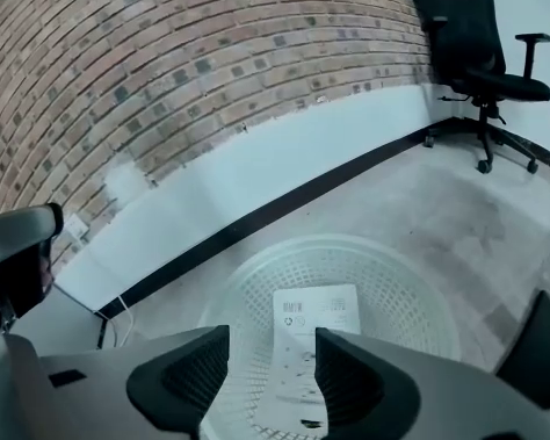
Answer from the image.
Give me the range from the camera to the spot at (161, 114). [millimeters] A rough figure will do. Tell me briefly. Answer: Around 458 mm.
Estimate the true distance between the spot at (369, 184) and the spot at (110, 207). [millimeters] A rough figure will do. Tell me briefly. Answer: My estimate is 1031 mm.
Okay, the spot at (201, 159) versus the spot at (369, 184): which one's closer to the camera? Tell me briefly. Answer: The spot at (201, 159) is nearer.
Estimate how far from the lens the spot at (241, 228) is. [millimeters] A rough figure will do. Tell me briefly. Answer: 697 mm, roughly.
I want to know how far the spot at (396, 109) is from the camera. [millimeters] A rough figure will do. Tell me briefly. Answer: Looks like 739 mm.
Can you tell how far the spot at (110, 207) is from the camera (millimeters)? A rough figure will do. Tell me briefly. Answer: Approximately 497 mm.
How far from the camera would you say the spot at (136, 319) is (millimeters)? A rough figure will do. Tell me briefly. Answer: The depth is 561 mm.
